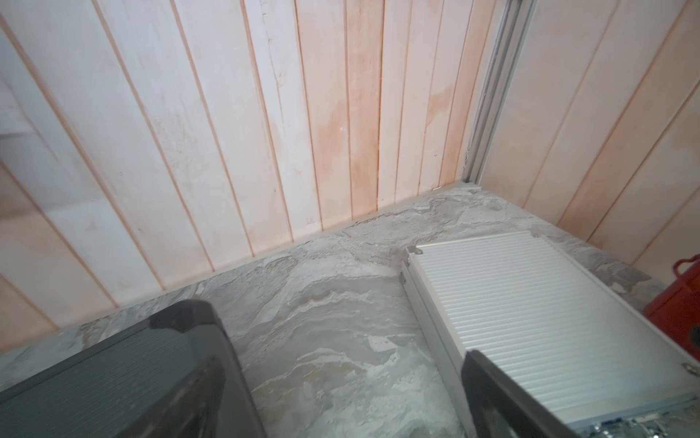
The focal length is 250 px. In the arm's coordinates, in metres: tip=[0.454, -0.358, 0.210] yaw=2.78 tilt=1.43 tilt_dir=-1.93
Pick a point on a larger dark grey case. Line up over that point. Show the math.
Larger dark grey case: pixel (94, 379)
Where the gripper would land: below the picture
Offset right in the picture ≈ -0.191 m
Offset up in the picture ≈ 0.038 m
Picture right, in the arm's axes = (cos(yaw), sin(yaw)) = (cos(2.78), sin(2.78)) = (-0.935, 0.354)
Picture up, in the arm's axes = (-sin(yaw), cos(yaw)) = (-0.354, -0.935)
Move = offset right * picture right + offset up * picture up = -0.191 * (-0.935, 0.354) + 0.038 * (-0.354, -0.935) = (0.165, -0.103) m
New position = tip + move = (0.454, -0.358) + (0.165, -0.103) = (0.619, -0.461) m
Distance to move = sqrt(0.165^2 + (-0.103)^2) = 0.195 m
Lined up before the move (within 0.02 m)? 0.195 >= 0.02, so no
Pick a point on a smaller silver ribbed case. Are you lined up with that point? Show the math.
Smaller silver ribbed case: pixel (510, 303)
Where the gripper would land: below the picture
Offset right in the picture ≈ 0.176 m
Offset up in the picture ≈ 0.121 m
Picture right, in the arm's axes = (cos(yaw), sin(yaw)) = (cos(2.78), sin(2.78)) = (-0.935, 0.354)
Picture up, in the arm's axes = (-sin(yaw), cos(yaw)) = (-0.354, -0.935)
Move = offset right * picture right + offset up * picture up = 0.176 * (-0.935, 0.354) + 0.121 * (-0.354, -0.935) = (-0.207, -0.051) m
New position = tip + move = (0.454, -0.358) + (-0.207, -0.051) = (0.247, -0.409) m
Distance to move = sqrt((-0.207)^2 + (-0.051)^2) = 0.213 m
Lined up (within 0.02 m)? 0.213 >= 0.02, so no
